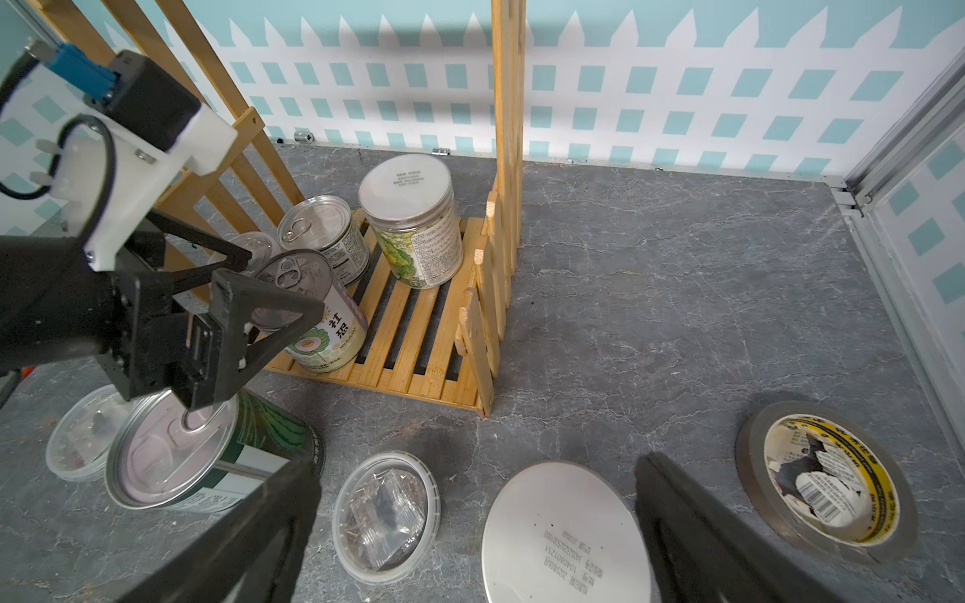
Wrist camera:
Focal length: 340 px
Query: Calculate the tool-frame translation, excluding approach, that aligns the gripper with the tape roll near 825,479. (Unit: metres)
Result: Right 0.254 meters; down 0.137 meters.
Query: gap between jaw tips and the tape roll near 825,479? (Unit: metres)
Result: Roughly 0.307 meters.
